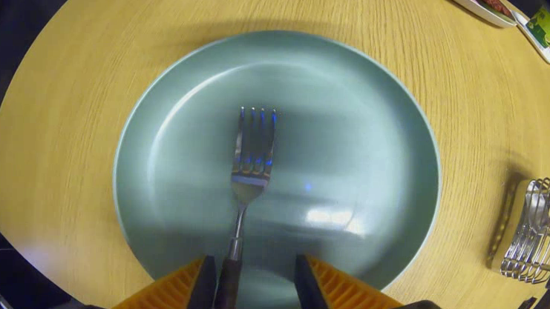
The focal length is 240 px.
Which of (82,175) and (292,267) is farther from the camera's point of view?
(82,175)

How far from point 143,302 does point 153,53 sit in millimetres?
219

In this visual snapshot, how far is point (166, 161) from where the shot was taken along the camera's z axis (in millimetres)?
155

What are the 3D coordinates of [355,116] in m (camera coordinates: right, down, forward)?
(0.054, -0.030, 0.156)

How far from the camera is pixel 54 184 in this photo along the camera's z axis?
6.55 inches

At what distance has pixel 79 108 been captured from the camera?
0.179 m

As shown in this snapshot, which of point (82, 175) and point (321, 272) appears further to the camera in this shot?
point (82, 175)

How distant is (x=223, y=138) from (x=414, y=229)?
0.467 ft

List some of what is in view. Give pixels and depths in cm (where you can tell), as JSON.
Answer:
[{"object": "light wood-grain table", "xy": [87, 84], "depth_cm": 18.4}, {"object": "metal fork", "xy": [244, 188], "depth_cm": 14.4}, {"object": "small green packet", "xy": [545, 25]}, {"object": "wire cutlery holder", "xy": [547, 229]}, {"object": "round pale-green plate", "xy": [369, 113], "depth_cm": 15.5}]

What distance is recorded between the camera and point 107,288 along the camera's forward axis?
148 millimetres

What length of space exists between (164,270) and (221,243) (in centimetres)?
4.5

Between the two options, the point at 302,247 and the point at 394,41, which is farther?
the point at 394,41

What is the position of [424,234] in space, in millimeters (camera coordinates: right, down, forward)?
(95, 55, 124)

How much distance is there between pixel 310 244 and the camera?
0.476 feet

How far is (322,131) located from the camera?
15.7 centimetres

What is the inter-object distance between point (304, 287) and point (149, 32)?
27.6 centimetres

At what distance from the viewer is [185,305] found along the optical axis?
78 millimetres

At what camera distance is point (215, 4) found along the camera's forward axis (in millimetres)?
194
